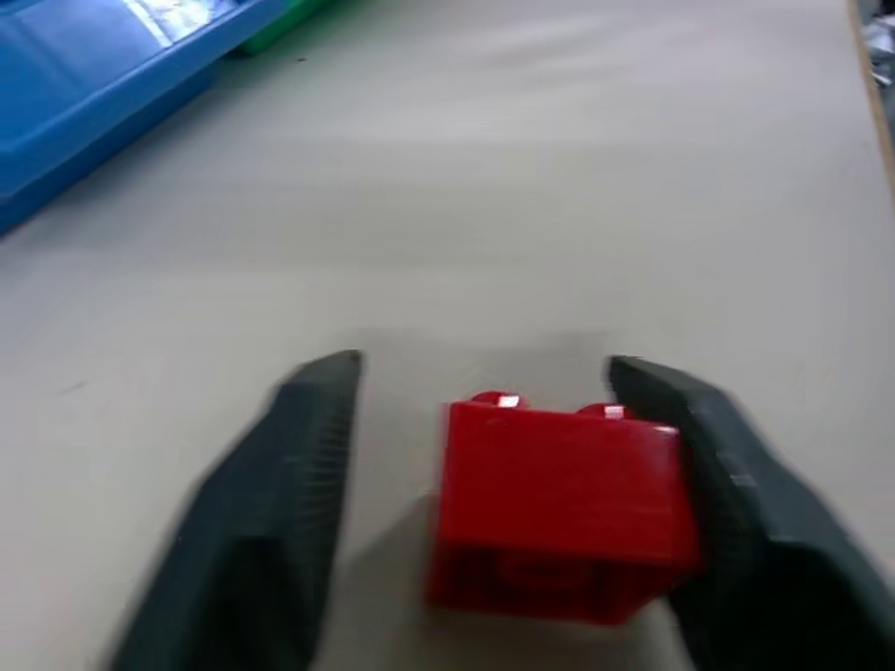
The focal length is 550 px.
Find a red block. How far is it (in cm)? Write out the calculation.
Pixel: (567, 516)
Opposite edges: (441, 496), (694, 524)
Size in pixels = √((694 − 441)² + (524 − 496)²) = 255 px
Physical size ≈ 3.3 cm
Depth = focal length × physical size ÷ size in pixels = 550 × 3.3 ÷ 255 = 7.1 cm
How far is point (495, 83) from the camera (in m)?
0.193
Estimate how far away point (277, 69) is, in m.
0.194
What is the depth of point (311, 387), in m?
0.088
